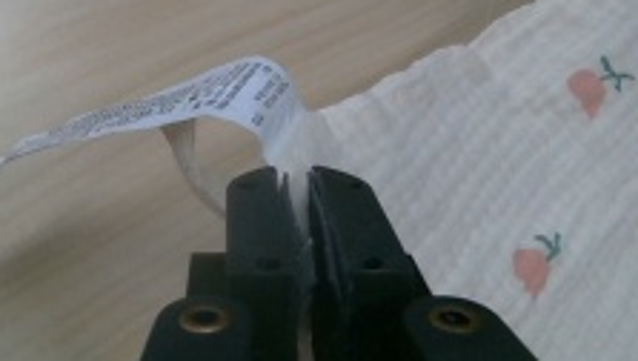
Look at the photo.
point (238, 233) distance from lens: 84 millimetres
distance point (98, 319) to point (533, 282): 129 millimetres
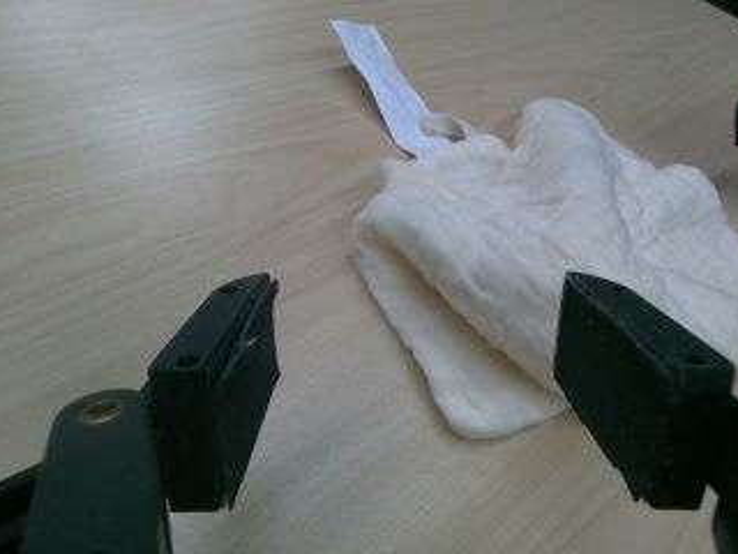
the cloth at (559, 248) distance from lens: 163 millimetres
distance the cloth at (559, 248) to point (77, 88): 208 millimetres
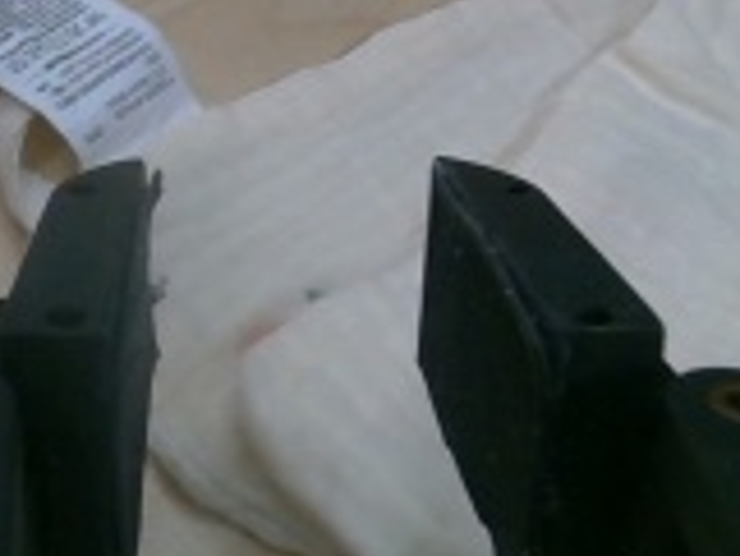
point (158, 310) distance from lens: 161 millimetres
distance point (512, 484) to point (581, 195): 129 millimetres
